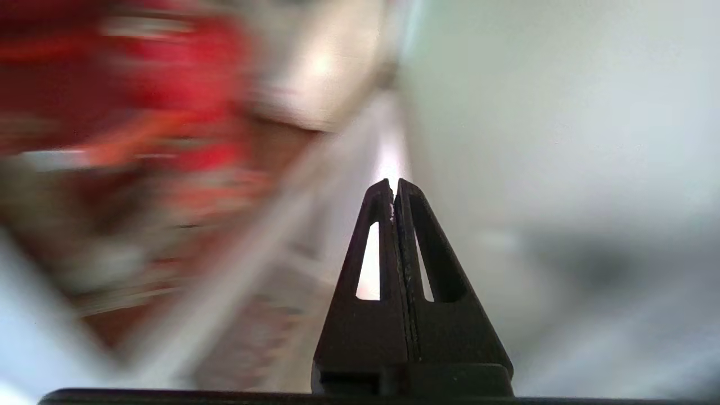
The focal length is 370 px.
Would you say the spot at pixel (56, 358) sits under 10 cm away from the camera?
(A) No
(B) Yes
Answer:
(A) No
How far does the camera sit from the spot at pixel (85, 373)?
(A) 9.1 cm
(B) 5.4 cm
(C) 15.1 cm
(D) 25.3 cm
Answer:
(D) 25.3 cm
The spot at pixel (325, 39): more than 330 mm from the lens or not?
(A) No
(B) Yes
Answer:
(B) Yes
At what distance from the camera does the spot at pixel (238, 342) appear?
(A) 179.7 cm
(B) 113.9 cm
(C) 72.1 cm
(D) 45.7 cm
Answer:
(D) 45.7 cm
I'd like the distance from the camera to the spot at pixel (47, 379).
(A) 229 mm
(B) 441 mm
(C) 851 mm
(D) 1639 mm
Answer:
(A) 229 mm
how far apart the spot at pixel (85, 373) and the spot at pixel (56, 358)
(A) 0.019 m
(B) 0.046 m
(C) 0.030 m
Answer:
(C) 0.030 m
